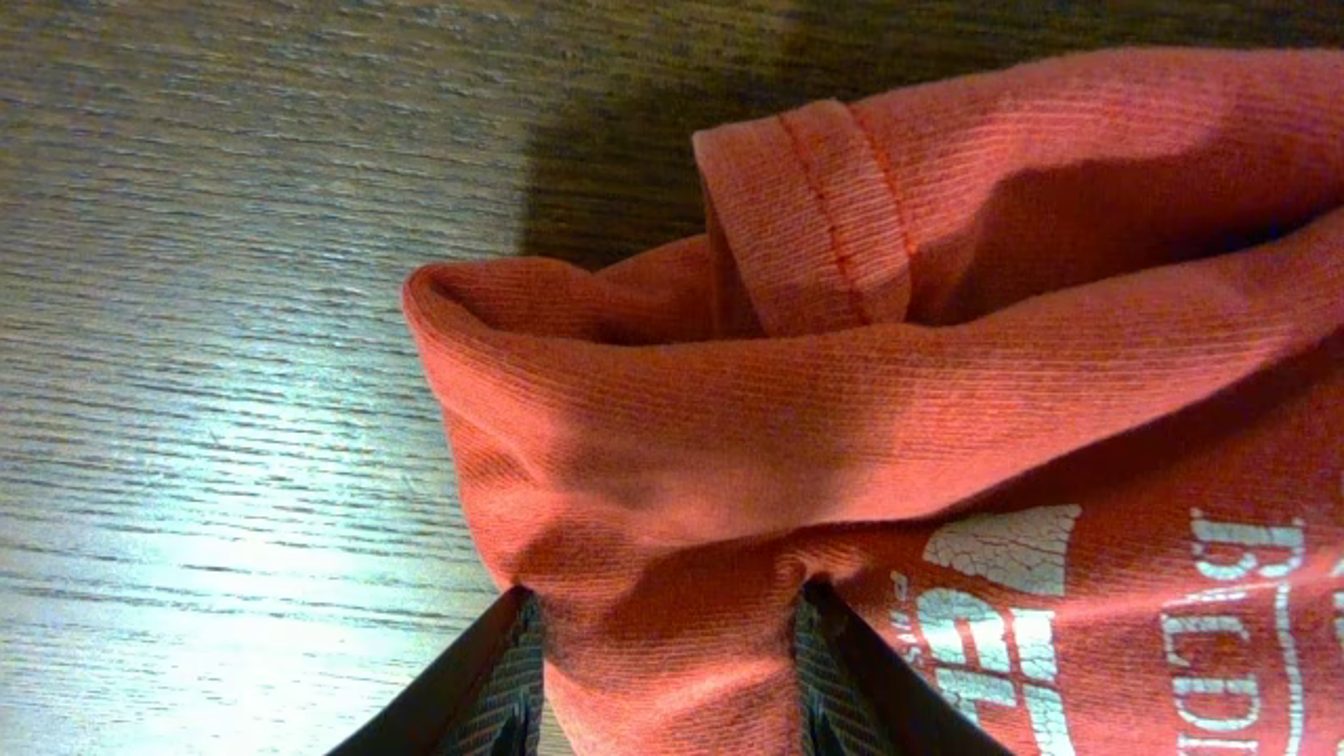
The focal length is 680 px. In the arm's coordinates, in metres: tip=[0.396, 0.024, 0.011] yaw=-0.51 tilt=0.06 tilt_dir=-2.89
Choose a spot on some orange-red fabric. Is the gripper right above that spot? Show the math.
Orange-red fabric: at (958, 389)
Going straight down, the gripper lands at: (667, 620)
Offset right in the image ~ 0.031 m
Offset up in the image ~ 0.041 m
Image right, in the arm's axes = (cos(yaw), sin(yaw)) = (cos(-0.51), sin(-0.51)) = (0.873, -0.488)
Image up, in the arm's axes = (-sin(yaw), cos(yaw)) = (0.488, 0.873)
Move = offset right * image right + offset up * image up = 0.031 * (0.873, -0.488) + 0.041 * (0.488, 0.873) = (0.047, 0.021) m
Target = tip + move = (0.396, 0.024) + (0.047, 0.021) = (0.443, 0.045) m
Length of the move = sqrt(0.047**2 + 0.021**2) = 0.051 m
Lined up (within 0.02 m)? 0.051 >= 0.02, so no
